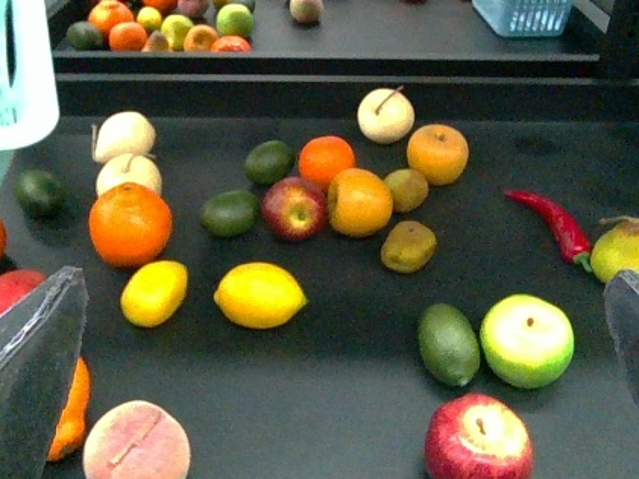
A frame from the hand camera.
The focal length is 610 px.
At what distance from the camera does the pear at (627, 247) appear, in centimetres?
about 65.6 cm
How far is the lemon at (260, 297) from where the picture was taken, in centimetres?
about 62.1 cm
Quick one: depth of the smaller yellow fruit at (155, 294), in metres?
about 0.631 m
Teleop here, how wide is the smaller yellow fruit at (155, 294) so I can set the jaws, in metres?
about 0.080 m
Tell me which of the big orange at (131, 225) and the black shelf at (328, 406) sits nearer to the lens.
the black shelf
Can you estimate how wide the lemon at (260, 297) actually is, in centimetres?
about 8.1 cm
